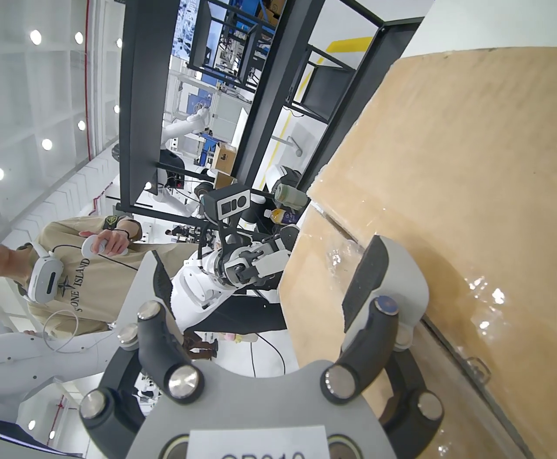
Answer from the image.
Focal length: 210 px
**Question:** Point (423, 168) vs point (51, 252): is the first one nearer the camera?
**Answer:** yes

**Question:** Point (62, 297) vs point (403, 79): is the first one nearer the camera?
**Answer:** no

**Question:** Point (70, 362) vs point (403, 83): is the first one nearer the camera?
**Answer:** no

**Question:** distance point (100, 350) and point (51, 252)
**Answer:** 468 millimeters

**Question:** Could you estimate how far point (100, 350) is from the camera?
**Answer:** 417 millimeters

